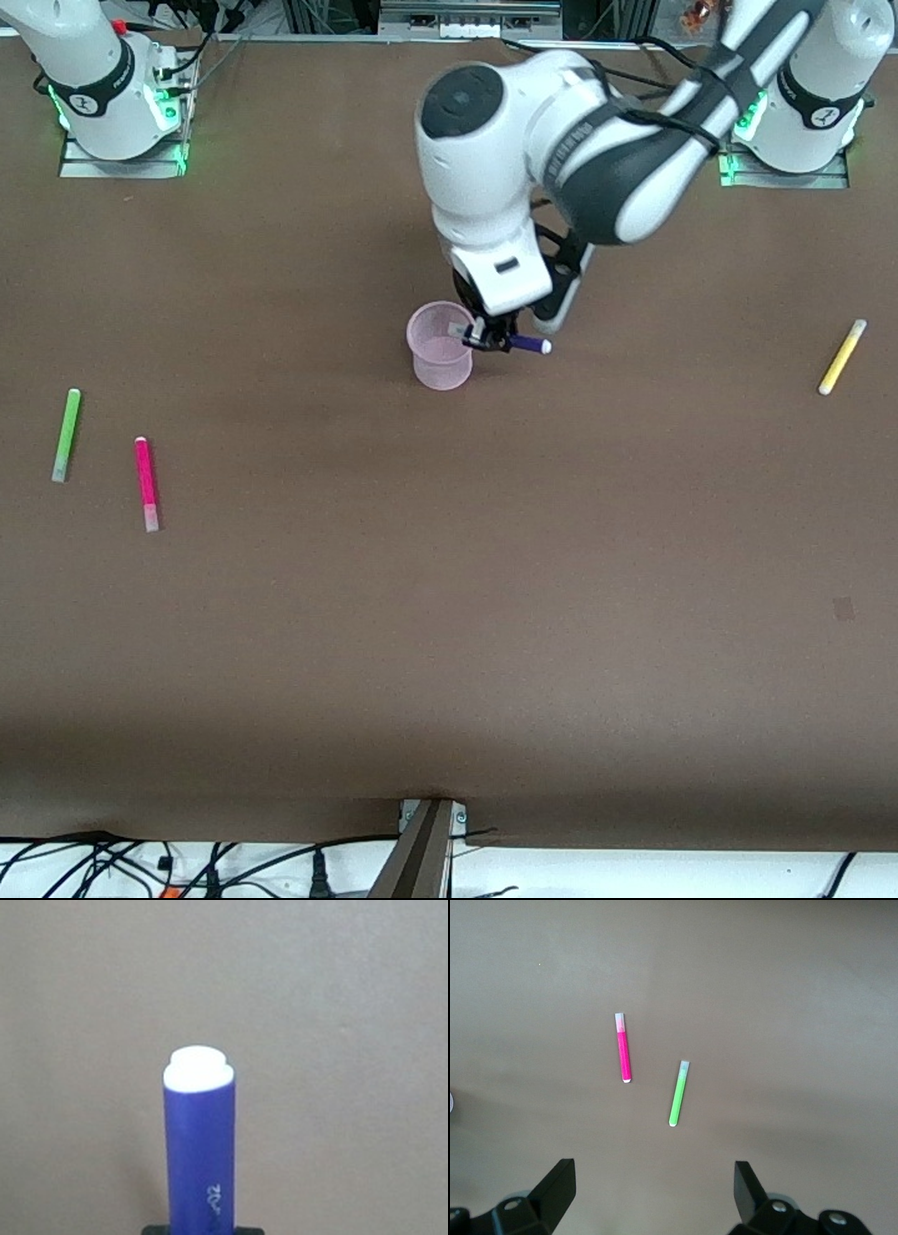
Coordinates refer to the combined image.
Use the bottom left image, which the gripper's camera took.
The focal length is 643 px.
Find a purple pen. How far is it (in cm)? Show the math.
Location: (200, 1186)
Endpoints: (169, 1230), (232, 1230)
Size in pixels = 232 − 169 = 63 px
True size ≈ 1.4 cm
Depth = focal length × true size / size in pixels = 643 × 1.4 / 63 = 14.3 cm
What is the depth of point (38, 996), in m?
0.34
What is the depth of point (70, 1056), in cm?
33.6
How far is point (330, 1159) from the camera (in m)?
0.33
